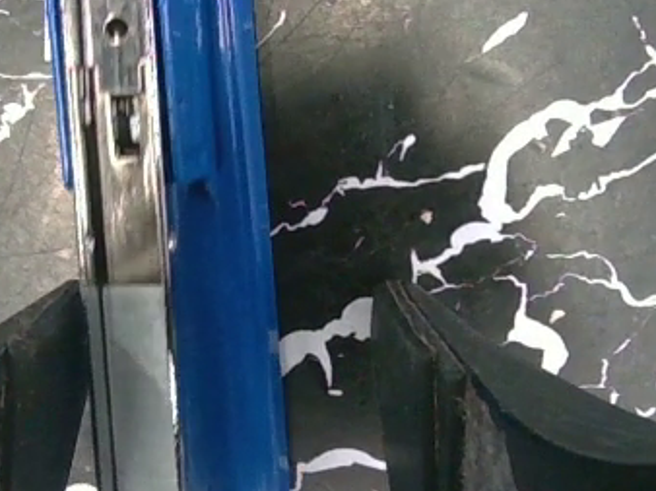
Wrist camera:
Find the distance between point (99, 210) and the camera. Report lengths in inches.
5 in

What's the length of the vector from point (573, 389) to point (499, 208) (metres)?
0.06 m

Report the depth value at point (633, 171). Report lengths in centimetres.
15 cm

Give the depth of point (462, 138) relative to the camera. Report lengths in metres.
0.15 m

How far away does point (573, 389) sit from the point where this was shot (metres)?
0.09 m

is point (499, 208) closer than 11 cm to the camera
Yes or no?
no

